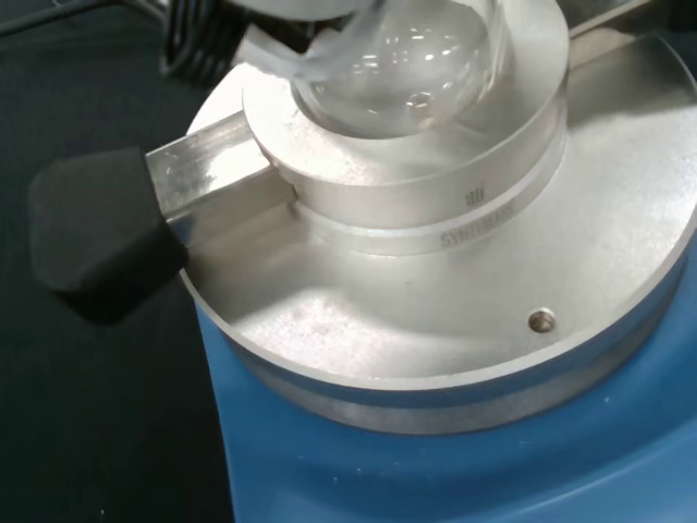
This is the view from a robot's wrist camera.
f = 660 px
Edge to edge, the black knob spans 30 millimetres.
Along the camera's viewing axis, the black knob is 154 millimetres out.
